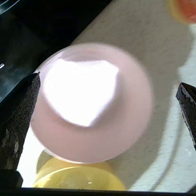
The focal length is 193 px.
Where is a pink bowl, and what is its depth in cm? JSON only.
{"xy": [108, 136], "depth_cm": 22.1}
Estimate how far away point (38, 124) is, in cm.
20.4
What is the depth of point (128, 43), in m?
0.211
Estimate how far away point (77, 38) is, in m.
0.199
